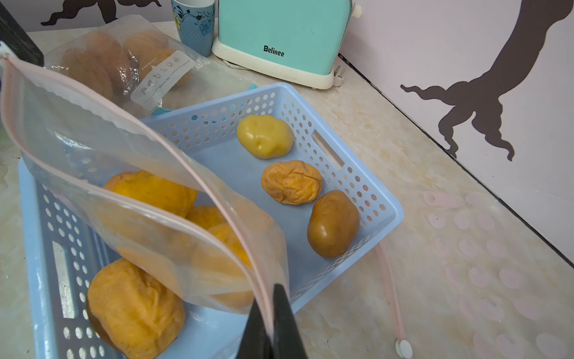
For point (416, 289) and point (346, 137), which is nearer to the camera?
point (416, 289)

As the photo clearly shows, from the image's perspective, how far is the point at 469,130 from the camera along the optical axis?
1.620 ft

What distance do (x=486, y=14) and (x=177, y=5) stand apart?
55.5 cm

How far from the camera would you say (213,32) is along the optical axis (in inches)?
17.80

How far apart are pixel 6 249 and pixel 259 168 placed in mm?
308

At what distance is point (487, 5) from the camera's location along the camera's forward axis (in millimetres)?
412

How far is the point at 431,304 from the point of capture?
31.8cm

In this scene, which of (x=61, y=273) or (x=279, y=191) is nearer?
(x=61, y=273)

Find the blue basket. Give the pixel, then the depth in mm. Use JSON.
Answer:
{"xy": [369, 192], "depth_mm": 305}

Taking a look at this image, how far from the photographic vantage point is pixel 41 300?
0.15 m

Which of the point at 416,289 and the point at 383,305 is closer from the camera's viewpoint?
the point at 383,305

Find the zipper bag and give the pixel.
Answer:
(103, 144)

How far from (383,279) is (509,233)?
266 mm

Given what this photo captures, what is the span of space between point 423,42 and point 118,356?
68.8cm

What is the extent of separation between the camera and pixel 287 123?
38.7 cm

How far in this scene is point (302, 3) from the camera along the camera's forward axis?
0.39 metres

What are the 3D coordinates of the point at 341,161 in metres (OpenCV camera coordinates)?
(0.080, -0.026, 0.342)

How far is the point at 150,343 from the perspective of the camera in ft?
0.61

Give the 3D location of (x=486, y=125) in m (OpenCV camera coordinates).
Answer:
(0.393, -0.100, 0.472)
